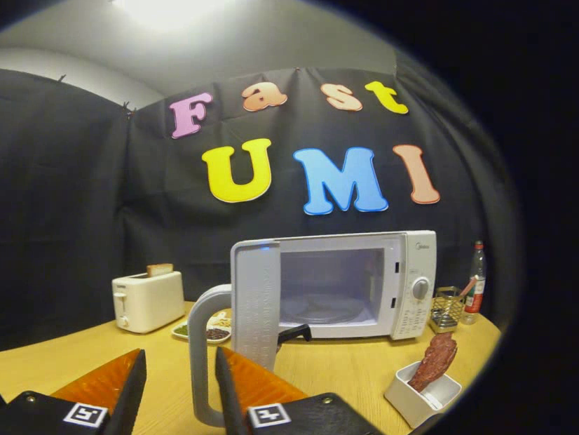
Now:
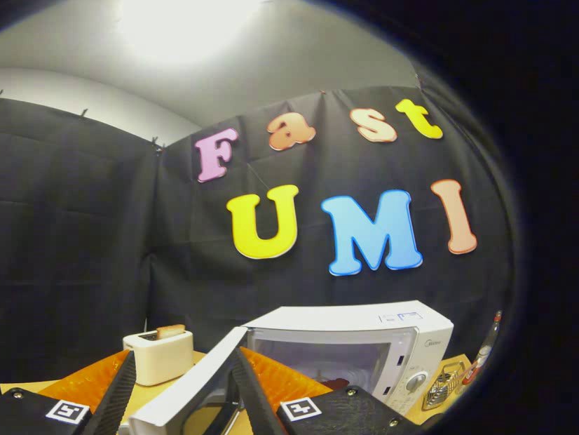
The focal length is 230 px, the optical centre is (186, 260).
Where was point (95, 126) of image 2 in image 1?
[71, 90]
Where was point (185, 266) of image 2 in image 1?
[160, 217]
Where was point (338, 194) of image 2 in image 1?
[309, 147]
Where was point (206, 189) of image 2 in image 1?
[180, 144]
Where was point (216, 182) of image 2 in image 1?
[190, 138]
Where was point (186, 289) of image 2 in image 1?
[162, 239]
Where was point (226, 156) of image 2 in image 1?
[200, 116]
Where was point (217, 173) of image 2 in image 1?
[191, 130]
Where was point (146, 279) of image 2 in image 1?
[120, 233]
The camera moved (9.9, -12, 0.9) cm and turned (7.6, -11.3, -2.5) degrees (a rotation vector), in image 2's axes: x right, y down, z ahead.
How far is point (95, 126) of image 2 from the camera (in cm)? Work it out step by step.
Match in image 1: (71, 90)
Lens distortion: too large to triangulate
Estimated depth: about 102.3 cm
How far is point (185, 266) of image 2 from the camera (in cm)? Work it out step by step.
Match in image 1: (160, 217)
Lens distortion: too large to triangulate
Estimated depth: about 102.4 cm
